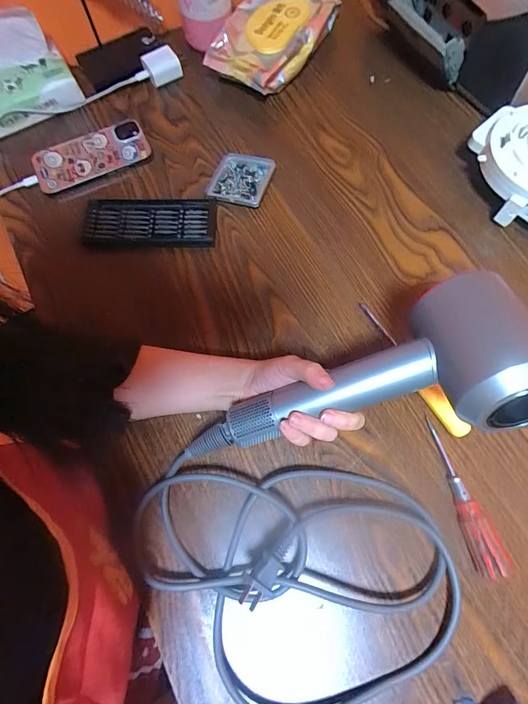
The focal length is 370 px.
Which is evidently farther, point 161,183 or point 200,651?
point 161,183

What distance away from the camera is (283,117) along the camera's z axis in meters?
0.54

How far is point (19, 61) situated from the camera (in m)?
0.49

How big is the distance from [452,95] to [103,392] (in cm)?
58.5

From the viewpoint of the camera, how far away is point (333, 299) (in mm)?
424

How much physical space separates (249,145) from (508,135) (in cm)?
31.0

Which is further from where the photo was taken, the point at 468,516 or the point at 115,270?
the point at 115,270

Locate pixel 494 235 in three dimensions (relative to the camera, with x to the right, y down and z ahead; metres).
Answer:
(0.269, -0.136, 0.435)

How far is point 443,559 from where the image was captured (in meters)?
0.32

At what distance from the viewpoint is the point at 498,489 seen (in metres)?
0.35

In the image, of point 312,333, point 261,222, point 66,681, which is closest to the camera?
point 66,681

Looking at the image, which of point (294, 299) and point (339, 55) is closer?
point (294, 299)

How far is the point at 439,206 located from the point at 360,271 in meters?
0.14

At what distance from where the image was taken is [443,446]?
14.32 inches

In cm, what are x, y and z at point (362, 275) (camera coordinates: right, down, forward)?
(11.3, -8.8, 43.1)

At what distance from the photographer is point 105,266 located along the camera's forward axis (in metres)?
0.44

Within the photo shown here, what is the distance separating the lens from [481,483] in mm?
352

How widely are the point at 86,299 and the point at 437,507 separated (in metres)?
0.43

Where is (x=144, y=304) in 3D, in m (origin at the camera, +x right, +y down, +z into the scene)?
(-0.140, -0.056, 0.435)

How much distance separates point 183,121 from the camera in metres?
0.54

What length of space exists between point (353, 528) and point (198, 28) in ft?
2.27

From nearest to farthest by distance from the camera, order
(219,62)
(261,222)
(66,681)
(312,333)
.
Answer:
(66,681)
(312,333)
(261,222)
(219,62)

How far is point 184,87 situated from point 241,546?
2.062 ft
